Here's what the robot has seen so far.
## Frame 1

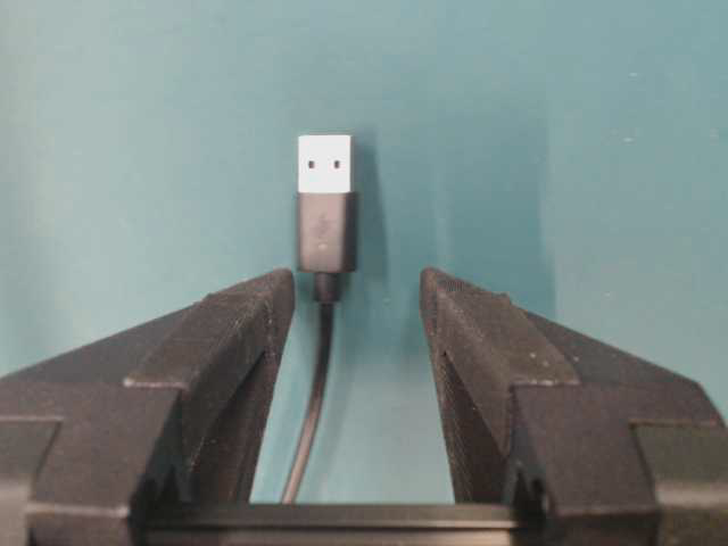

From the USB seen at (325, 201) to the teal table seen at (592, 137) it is 6.1 cm.
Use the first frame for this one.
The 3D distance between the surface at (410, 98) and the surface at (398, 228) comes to 2.8 cm.
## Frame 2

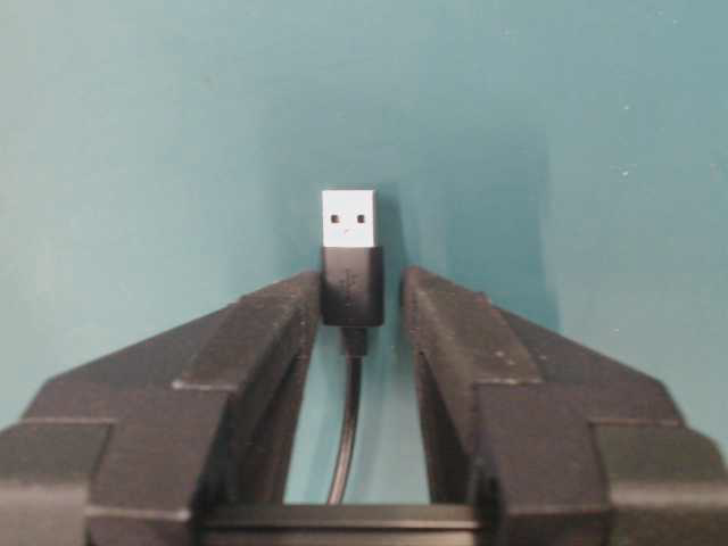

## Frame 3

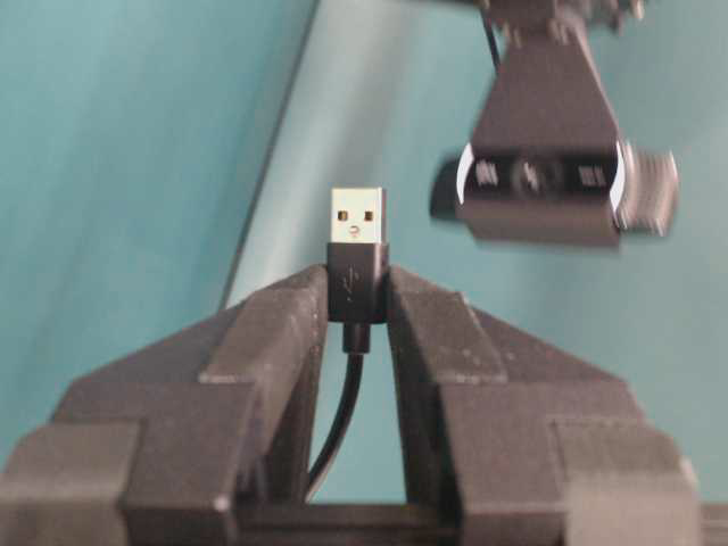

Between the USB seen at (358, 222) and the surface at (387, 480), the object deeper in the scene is the surface at (387, 480).
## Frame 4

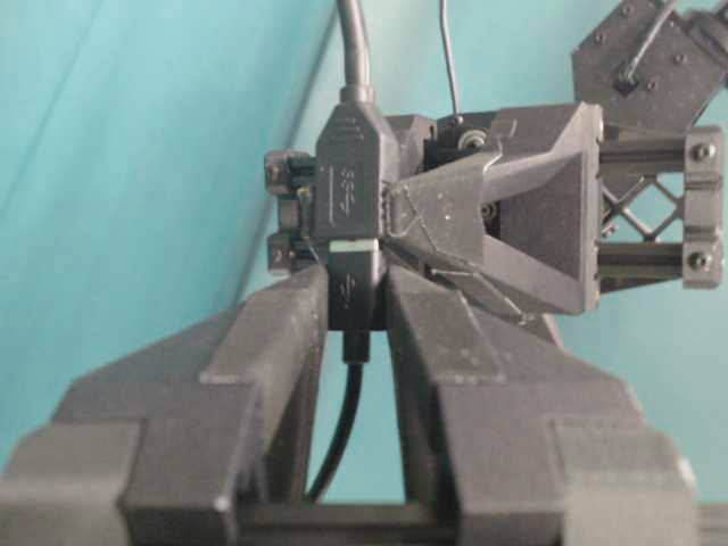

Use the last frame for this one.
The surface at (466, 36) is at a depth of 50.7 cm.
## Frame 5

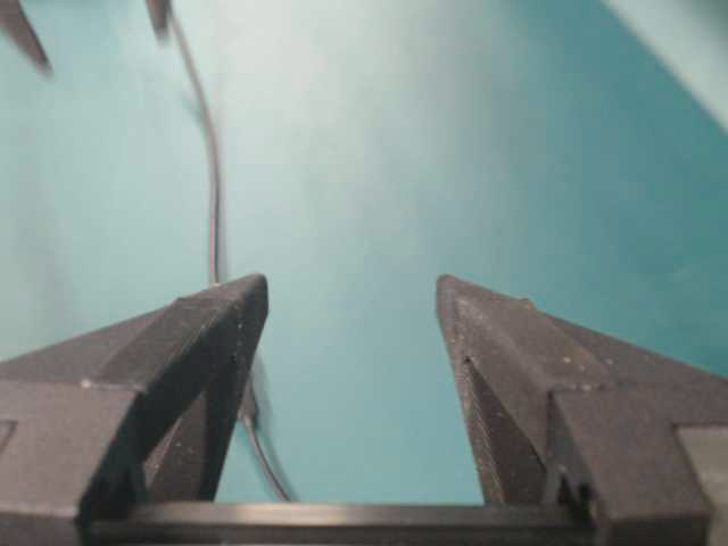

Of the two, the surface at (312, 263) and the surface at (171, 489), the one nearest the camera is the surface at (171, 489).
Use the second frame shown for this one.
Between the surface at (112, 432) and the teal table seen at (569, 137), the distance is 11.3 cm.
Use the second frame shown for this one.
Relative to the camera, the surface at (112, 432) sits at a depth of 7.2 cm.
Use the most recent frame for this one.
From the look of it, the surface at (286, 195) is 45.5 cm from the camera.
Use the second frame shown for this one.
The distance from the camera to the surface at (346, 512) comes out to 7.3 cm.
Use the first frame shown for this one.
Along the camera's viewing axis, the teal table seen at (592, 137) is 16.3 cm out.
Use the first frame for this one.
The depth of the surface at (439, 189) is 16.5 cm.
